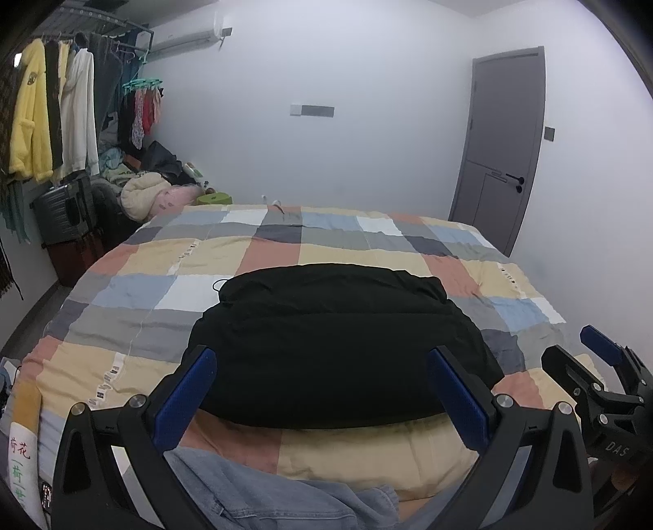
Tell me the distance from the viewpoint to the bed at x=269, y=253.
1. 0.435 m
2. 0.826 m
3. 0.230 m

2

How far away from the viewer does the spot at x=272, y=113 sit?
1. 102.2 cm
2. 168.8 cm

2

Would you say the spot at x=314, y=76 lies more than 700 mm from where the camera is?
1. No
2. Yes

2

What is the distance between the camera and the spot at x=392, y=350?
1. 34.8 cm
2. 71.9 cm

1

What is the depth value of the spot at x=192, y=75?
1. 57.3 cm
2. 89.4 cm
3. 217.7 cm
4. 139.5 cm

4

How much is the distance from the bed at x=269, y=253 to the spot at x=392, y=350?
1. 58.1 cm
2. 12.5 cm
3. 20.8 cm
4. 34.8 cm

1

